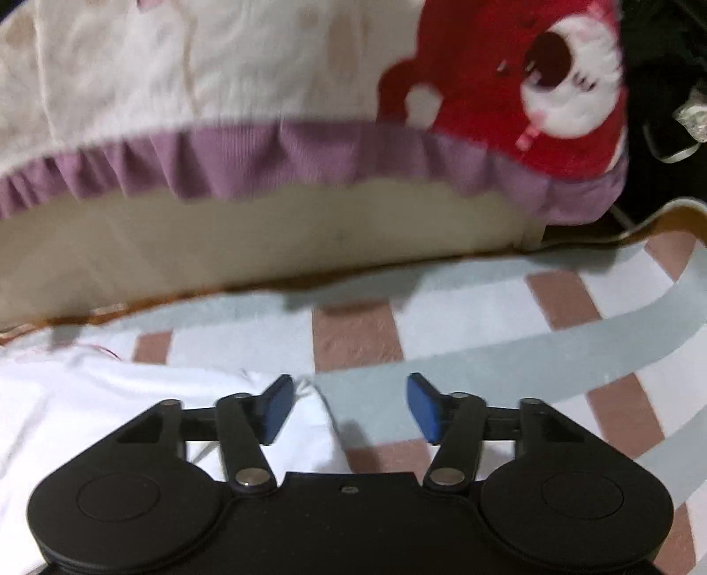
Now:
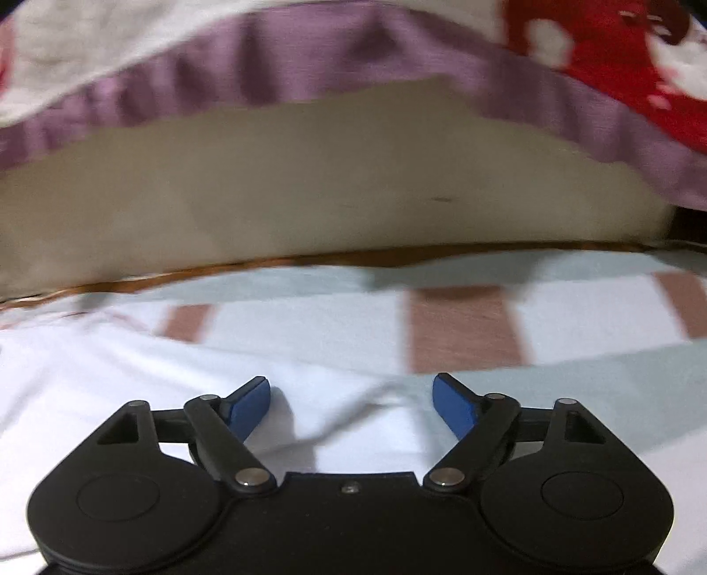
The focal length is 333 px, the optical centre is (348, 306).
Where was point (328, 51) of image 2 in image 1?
[241, 162]
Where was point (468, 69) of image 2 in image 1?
[346, 155]
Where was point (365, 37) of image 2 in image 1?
[267, 148]
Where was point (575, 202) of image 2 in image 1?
[452, 224]
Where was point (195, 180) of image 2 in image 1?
[145, 233]
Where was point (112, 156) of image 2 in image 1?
[71, 214]
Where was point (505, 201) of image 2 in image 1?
[390, 230]
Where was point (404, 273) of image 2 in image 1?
[313, 295]
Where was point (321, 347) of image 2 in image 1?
[257, 359]
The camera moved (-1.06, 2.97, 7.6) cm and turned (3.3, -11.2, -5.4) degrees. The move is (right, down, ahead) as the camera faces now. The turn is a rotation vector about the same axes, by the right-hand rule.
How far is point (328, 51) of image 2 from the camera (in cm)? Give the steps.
Match in image 1: (241, 162)
Lens distortion: too large to triangulate
Estimated depth ≈ 10.7 cm
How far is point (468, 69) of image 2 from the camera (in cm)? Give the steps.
Match in image 1: (346, 155)
Lens distortion: too large to triangulate
Estimated depth ≈ 12.0 cm
